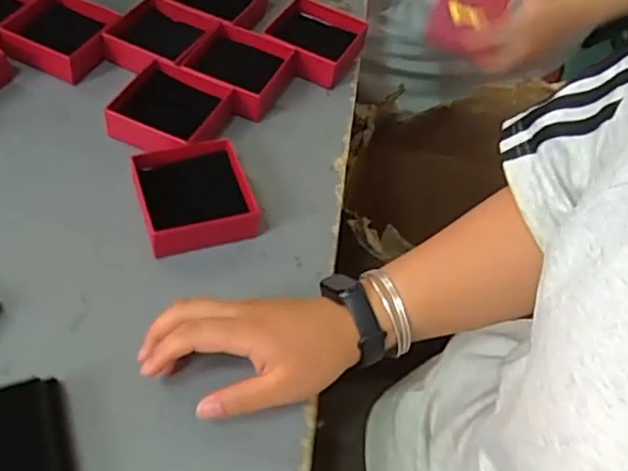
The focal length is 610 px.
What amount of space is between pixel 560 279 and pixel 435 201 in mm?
852

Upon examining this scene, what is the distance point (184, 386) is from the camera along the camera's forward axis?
41.3 cm

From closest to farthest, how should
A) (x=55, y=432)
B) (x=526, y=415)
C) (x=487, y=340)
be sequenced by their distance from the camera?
(x=526, y=415), (x=55, y=432), (x=487, y=340)

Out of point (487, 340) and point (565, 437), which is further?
point (487, 340)

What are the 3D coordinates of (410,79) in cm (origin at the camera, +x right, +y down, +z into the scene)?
(15.9, -26.8, 105.9)

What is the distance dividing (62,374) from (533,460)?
295mm

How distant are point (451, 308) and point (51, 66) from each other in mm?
439

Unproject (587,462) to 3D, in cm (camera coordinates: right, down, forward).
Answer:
(10.6, 9.0, 25.7)

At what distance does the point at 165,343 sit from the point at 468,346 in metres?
0.252

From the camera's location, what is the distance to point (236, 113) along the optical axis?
585 mm

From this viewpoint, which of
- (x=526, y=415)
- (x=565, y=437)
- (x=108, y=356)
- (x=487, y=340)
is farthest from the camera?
(x=487, y=340)

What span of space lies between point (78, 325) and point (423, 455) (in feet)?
0.918

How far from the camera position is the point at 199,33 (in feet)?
2.131

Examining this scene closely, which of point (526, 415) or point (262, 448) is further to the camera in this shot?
point (262, 448)

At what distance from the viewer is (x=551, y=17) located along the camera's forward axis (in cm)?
80.7

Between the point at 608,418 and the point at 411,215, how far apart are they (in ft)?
2.975

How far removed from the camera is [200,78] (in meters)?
0.575

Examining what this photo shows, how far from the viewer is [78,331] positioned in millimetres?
426

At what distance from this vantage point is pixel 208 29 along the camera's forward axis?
0.627m

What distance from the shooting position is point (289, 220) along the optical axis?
52.1cm

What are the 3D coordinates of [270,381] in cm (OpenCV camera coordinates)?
(-2.9, 9.2, 38.4)

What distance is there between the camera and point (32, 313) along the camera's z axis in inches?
16.92
